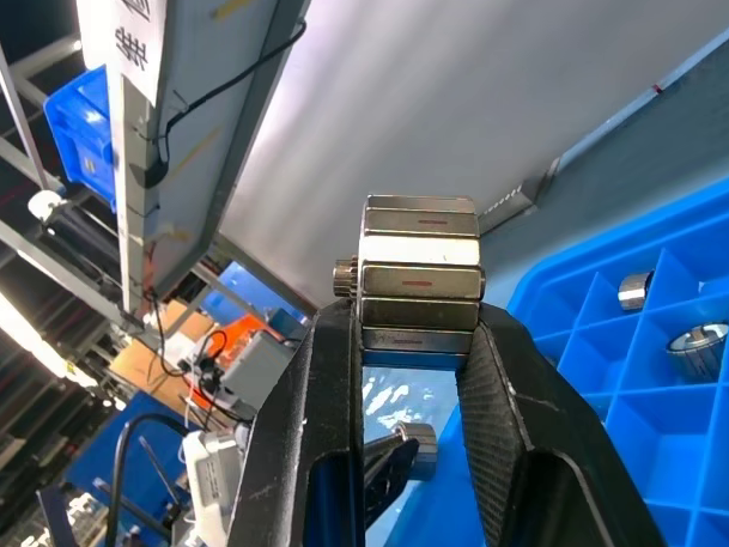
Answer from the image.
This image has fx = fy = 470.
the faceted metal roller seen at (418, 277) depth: 0.09 meters.
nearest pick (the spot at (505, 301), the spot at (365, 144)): The spot at (505, 301).
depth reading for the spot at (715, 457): 0.18 meters.
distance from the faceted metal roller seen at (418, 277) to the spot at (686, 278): 0.27 meters.
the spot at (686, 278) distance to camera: 0.28 meters.
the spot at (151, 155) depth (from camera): 0.47 meters.
